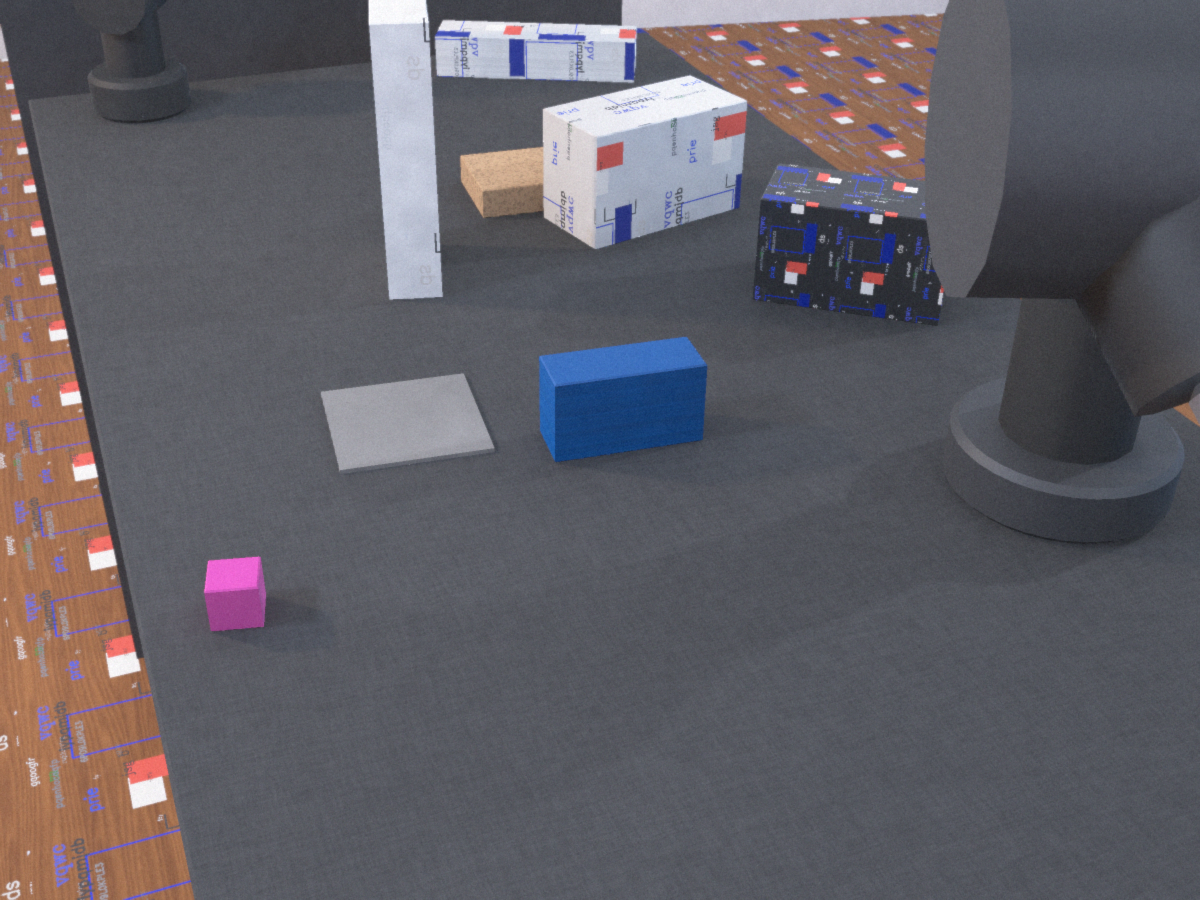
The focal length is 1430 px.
Query: quick q: pixel column 1170, row 415 under 2 metres from the cam?
Result: yes
Query: How far from the camera would you say the box at column 406, row 146 is, in meters? Number only.
Result: 0.903
Query: Quick sanity check: the block at column 235, row 593 more than 0.9 metres out from the camera?
Result: no
Query: what depth is pixel column 725, row 117 at
Measure in meters. Number only.
Result: 1.045
